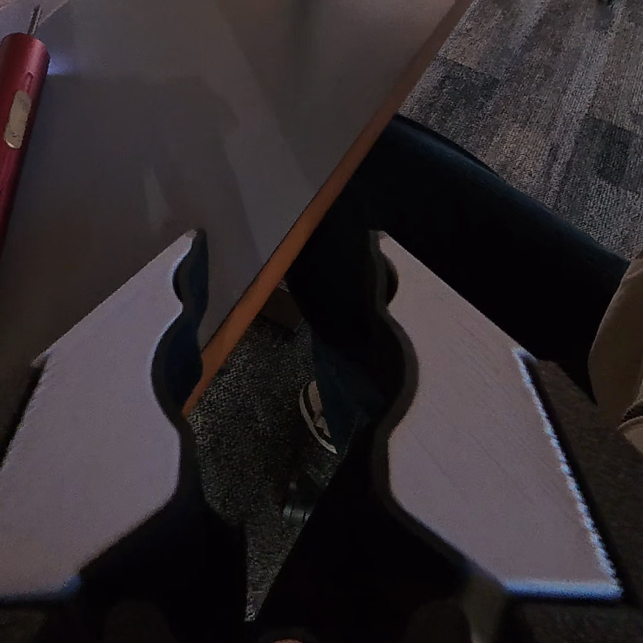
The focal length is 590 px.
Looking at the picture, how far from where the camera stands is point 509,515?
0.237 feet

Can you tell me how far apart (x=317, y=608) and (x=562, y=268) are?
282mm

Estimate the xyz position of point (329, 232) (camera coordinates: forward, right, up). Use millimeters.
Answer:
(439, 6, 67)

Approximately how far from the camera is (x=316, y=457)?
0.985 metres

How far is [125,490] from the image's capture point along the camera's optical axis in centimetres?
7.2

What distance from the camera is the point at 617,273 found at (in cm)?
44.3

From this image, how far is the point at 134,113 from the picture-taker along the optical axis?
0.822ft

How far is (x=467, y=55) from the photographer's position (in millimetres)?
1748

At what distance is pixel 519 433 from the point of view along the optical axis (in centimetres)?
8.3

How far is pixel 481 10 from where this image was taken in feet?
6.288

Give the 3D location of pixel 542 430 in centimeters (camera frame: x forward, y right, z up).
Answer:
(8.3, 3.0, -1.5)

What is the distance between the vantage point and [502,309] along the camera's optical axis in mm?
416

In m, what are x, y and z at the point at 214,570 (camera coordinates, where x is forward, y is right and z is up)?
(0.213, -0.038, -0.088)
